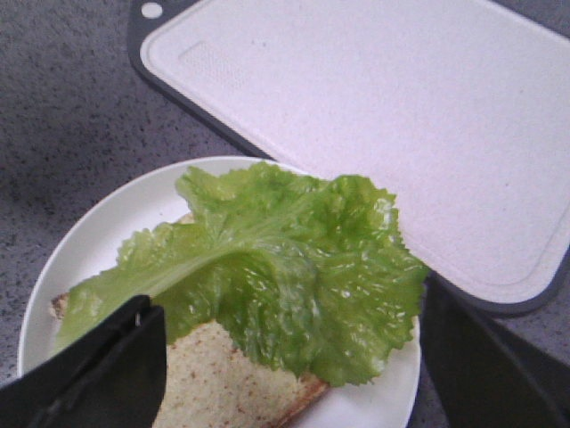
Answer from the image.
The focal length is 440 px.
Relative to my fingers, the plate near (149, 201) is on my left.
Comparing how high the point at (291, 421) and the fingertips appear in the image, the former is lower.
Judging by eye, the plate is 0.250 metres from the camera.
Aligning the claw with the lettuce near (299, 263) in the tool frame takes 0.004 metres to the right and 0.021 metres down.
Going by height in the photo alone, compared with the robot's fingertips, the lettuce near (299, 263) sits higher.
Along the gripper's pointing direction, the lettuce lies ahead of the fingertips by 0.073 metres.
